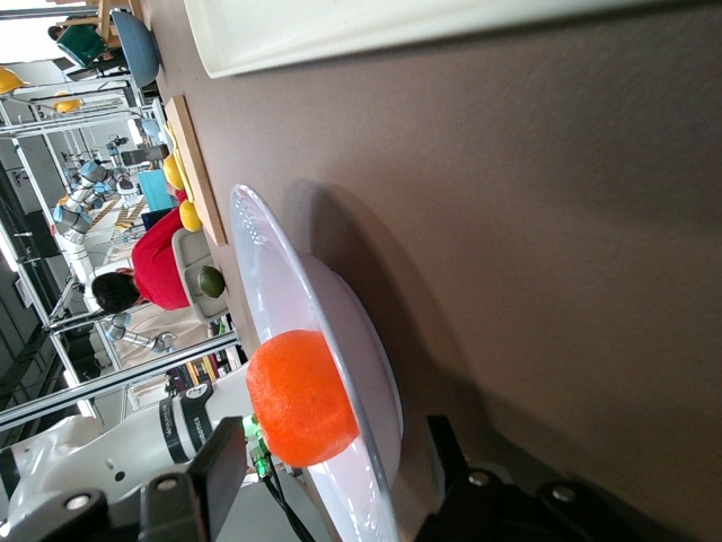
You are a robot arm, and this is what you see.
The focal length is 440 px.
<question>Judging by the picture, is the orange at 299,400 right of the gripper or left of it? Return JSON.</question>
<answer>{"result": "left"}</answer>
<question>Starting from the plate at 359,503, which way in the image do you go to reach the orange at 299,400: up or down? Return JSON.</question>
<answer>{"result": "up"}</answer>
